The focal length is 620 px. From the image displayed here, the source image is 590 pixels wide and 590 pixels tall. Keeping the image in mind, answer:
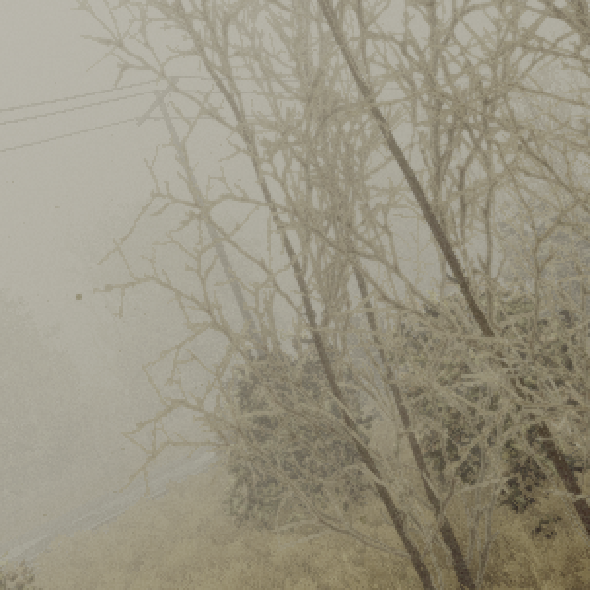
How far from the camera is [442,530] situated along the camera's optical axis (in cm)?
861

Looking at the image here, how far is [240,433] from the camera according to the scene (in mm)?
7731

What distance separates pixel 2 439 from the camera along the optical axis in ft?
107

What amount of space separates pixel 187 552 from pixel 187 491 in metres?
8.73

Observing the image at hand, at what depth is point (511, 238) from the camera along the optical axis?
65.7 ft

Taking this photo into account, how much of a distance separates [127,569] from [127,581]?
4.23 feet

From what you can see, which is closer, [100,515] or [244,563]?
[244,563]

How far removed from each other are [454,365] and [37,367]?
3234cm

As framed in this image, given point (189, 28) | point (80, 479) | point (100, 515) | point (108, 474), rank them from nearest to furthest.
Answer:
point (189, 28) < point (100, 515) < point (108, 474) < point (80, 479)

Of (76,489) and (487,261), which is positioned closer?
(487,261)

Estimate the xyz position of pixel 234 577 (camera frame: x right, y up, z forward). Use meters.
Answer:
(-1.05, -4.05, 10.24)

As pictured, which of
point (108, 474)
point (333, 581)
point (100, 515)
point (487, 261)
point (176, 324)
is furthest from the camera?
point (176, 324)

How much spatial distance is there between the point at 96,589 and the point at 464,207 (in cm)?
1186

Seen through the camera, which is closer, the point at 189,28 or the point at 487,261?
the point at 487,261

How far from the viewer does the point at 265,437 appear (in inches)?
541

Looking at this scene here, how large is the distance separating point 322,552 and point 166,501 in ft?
31.2

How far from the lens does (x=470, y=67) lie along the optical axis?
5.71 meters

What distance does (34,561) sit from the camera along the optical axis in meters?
19.0

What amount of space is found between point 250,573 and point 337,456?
3.92 metres
